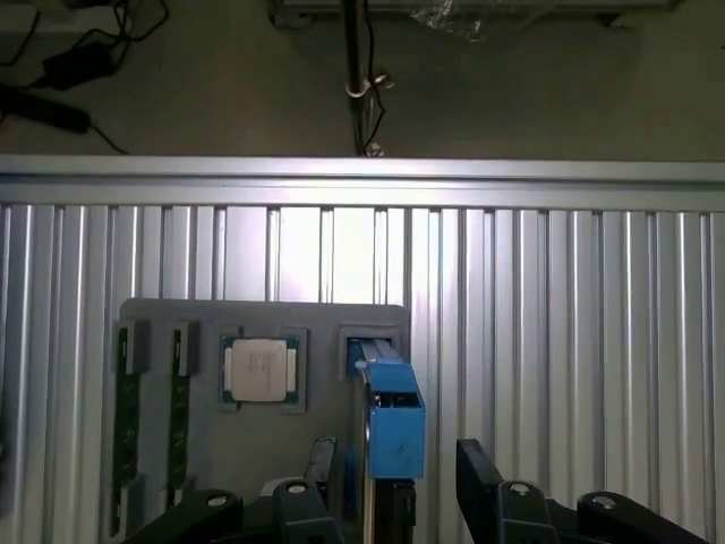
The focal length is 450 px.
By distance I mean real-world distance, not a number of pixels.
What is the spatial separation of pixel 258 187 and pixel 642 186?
0.286 m

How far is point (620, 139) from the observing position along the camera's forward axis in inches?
45.50

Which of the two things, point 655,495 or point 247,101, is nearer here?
point 655,495

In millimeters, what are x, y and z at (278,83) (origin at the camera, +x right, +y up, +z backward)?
(-220, 509, -1165)

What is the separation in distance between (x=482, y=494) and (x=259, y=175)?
10.94 inches

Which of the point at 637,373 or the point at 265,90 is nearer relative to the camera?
the point at 637,373

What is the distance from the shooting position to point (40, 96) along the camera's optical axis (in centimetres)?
116.7

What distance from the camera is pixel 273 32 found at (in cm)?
117.5

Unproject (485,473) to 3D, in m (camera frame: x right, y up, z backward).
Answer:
(0.031, -0.049, -0.110)

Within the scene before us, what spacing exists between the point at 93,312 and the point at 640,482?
0.416 meters

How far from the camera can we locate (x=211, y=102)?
1.163 m

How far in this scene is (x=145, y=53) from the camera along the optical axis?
46.11 inches

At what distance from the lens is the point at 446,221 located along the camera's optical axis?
328mm

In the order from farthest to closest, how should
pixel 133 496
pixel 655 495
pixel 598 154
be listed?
1. pixel 598 154
2. pixel 655 495
3. pixel 133 496

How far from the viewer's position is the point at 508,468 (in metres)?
0.318

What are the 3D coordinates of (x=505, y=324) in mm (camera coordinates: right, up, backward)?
(105, -34, -324)

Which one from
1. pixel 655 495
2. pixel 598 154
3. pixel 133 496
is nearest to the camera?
pixel 133 496

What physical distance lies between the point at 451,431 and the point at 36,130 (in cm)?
134.3

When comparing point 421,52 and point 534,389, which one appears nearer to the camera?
point 534,389

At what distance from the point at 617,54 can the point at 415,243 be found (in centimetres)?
120.5

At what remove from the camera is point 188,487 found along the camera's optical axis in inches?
11.77

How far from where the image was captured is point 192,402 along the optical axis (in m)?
0.311

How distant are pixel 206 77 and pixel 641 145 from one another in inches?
45.54
